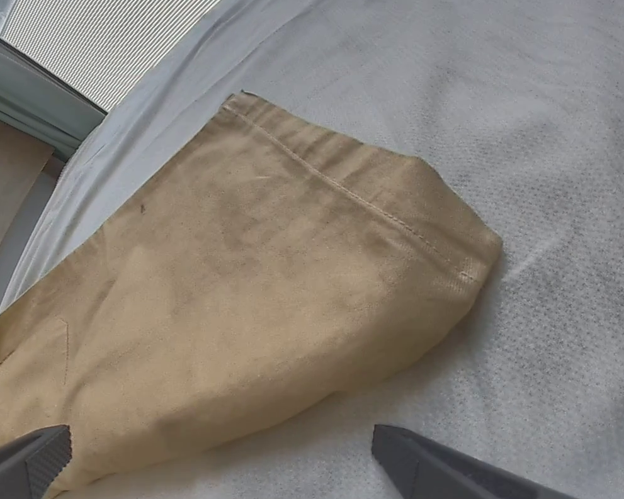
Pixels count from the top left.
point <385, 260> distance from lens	100 mm
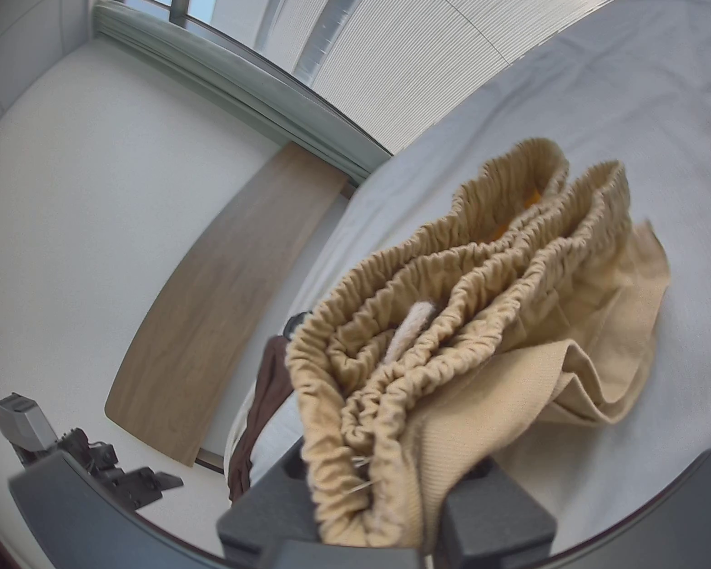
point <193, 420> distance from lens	711 mm
